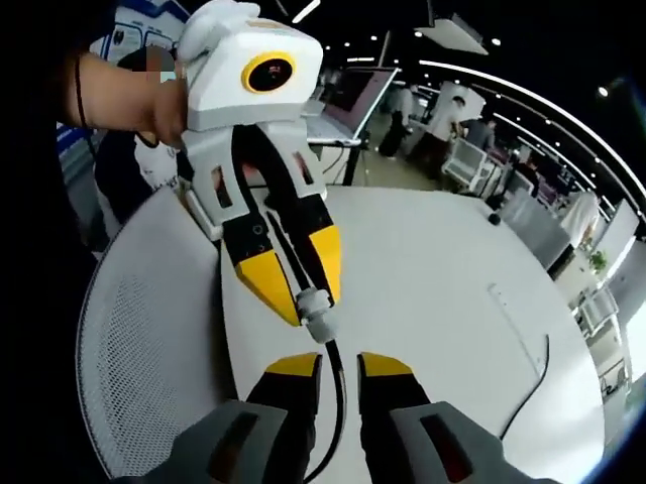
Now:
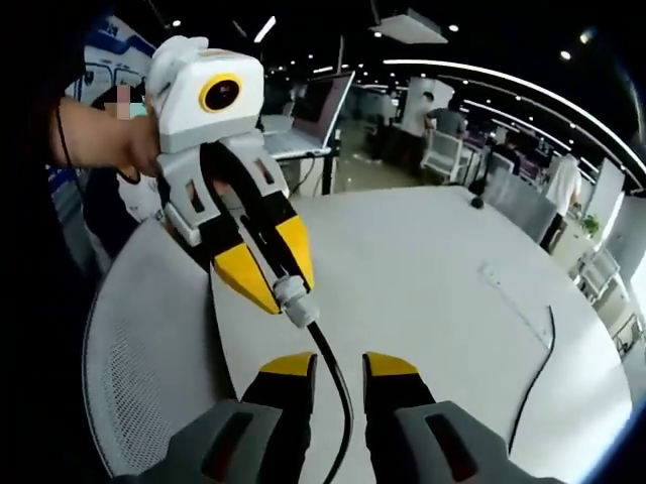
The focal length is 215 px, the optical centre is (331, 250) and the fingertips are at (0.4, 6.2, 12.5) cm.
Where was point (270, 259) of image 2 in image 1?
[296, 268]
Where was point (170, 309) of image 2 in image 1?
[175, 288]
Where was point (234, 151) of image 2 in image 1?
[272, 139]
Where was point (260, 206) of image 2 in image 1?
[295, 208]
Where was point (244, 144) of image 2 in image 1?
[285, 133]
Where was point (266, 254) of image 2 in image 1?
[293, 262]
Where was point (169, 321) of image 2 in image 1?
[172, 302]
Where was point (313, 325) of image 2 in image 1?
[331, 342]
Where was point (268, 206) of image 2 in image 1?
[304, 210]
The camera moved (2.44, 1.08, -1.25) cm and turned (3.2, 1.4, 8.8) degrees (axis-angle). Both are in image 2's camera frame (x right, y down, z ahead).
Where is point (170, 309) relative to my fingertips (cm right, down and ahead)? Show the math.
In image 1: (175, 288)
Lens distortion: too large to triangulate
Depth ≈ 22.8 cm
Right of the camera ≈ -22.5 cm
Down from the camera ≈ 8.1 cm
From the fingertips = (right, down, depth) - fingertips = (-22.5, 8.1, 22.8) - (0.4, 6.2, 12.5) = (-22.9, 1.9, 10.3) cm
Is that point where the fingertips would close? no
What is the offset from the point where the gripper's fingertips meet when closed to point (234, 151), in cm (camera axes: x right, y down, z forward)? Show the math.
In image 1: (272, 139)
Lens distortion: too large to triangulate
Depth ≈ 13.3 cm
Right of the camera ≈ -7.1 cm
Down from the camera ≈ -7.3 cm
From the fingertips = (right, down, depth) - fingertips = (-7.1, -7.3, 13.3) - (0.4, 6.2, 12.5) = (-7.5, -13.5, 0.8) cm
Is that point where the fingertips would close? no
